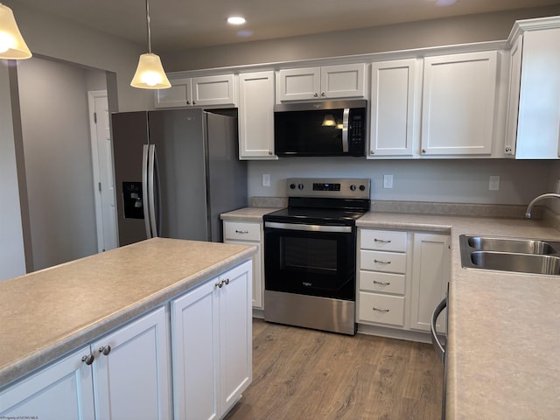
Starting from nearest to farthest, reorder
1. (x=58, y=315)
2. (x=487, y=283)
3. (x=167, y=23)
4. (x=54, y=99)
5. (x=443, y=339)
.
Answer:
(x=58, y=315) < (x=487, y=283) < (x=443, y=339) < (x=167, y=23) < (x=54, y=99)

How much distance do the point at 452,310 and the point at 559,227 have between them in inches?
68.7

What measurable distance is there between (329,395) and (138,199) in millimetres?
2172

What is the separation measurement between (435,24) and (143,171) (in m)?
2.62

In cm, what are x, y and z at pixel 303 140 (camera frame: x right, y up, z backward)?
(19, 57, -329)

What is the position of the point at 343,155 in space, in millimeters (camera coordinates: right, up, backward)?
(505, 436, -3176)

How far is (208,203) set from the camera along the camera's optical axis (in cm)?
323

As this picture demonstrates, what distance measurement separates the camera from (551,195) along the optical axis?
1.94 m

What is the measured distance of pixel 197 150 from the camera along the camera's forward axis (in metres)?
3.16

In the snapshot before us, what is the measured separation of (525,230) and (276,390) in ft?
6.00

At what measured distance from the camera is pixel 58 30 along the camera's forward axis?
313cm

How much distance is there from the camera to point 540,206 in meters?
2.96

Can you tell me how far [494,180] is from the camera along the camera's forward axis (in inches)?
121

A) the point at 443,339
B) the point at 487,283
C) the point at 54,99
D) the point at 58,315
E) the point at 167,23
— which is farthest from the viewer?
the point at 54,99

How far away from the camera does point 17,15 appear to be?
2.83 m

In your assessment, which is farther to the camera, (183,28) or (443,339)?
(183,28)

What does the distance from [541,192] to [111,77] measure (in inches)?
148

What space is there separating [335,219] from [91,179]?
315 centimetres

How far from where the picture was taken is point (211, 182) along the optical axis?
10.6 ft

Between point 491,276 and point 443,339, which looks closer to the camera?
point 491,276

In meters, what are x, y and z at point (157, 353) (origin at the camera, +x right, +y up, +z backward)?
(-0.45, -0.52, -1.46)

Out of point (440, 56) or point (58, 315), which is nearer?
point (58, 315)

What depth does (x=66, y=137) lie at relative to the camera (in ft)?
14.4
